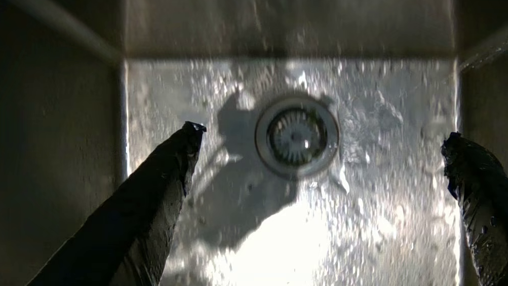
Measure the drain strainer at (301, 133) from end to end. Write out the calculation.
Real size ~ 11.5 cm
Opposite edges: (259, 155), (333, 118)
Size in the image = sqrt((333 - 259)**2 + (155 - 118)**2) = 83 px
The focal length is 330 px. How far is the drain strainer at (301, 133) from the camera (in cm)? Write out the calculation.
Depth = focal length * real size / size in the image = 330 * 11.5 / 83 = 45.7 cm
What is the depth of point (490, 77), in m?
0.396
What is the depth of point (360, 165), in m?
0.460
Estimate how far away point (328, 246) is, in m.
0.465
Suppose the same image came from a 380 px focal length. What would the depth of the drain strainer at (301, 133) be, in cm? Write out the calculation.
Depth = focal length * real size / size in the image = 380 * 11.5 / 83 = 52.7 cm
